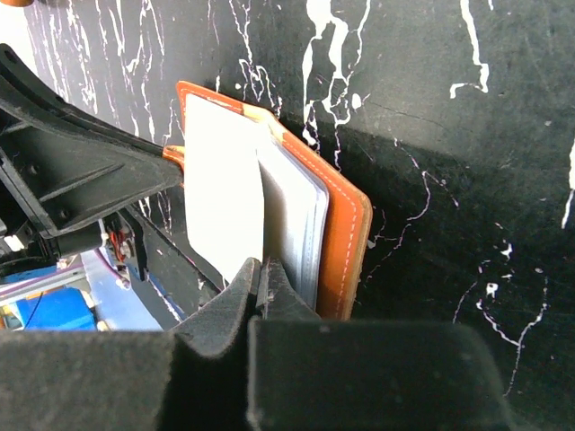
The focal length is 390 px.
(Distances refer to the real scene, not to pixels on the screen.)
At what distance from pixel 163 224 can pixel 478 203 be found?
0.847 ft

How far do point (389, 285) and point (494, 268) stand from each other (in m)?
0.041

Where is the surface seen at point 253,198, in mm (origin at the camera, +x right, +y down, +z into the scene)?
(-14, -7, 167)

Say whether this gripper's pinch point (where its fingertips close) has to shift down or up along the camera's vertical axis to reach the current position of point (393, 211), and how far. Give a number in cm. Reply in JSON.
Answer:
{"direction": "up", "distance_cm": 2.1}

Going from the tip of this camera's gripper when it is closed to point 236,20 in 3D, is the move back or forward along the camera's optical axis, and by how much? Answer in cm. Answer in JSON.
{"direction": "forward", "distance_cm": 2.3}

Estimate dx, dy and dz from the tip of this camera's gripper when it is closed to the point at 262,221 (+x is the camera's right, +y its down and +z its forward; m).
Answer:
(0.000, -0.017, 0.013)

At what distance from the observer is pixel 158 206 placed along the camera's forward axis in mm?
316

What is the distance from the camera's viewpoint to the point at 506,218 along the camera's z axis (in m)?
0.105

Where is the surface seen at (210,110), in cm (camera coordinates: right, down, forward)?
(-3.6, -4.9, 18.2)

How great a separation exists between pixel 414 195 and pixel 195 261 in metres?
0.201

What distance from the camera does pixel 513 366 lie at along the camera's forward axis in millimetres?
115

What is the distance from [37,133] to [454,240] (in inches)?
8.27

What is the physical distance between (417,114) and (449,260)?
0.046 meters

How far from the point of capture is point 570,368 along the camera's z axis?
0.103m

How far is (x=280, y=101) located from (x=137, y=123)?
0.179 m

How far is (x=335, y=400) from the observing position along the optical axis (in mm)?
30

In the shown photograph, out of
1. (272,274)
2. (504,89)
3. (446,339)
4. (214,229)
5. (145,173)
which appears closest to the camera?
(446,339)

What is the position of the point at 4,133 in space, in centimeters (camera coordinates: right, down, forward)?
(-14.5, -4.2, 19.7)

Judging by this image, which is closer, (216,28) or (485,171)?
(485,171)

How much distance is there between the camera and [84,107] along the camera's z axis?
0.408 m

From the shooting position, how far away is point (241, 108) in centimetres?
17.7

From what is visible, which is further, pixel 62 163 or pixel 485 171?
pixel 62 163

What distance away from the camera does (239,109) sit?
0.177m

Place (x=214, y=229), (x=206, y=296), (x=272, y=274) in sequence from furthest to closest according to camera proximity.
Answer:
(x=206, y=296) > (x=214, y=229) > (x=272, y=274)

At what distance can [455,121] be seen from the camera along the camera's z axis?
10.9cm

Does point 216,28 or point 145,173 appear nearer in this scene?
point 216,28

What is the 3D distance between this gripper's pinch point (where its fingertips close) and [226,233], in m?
0.053
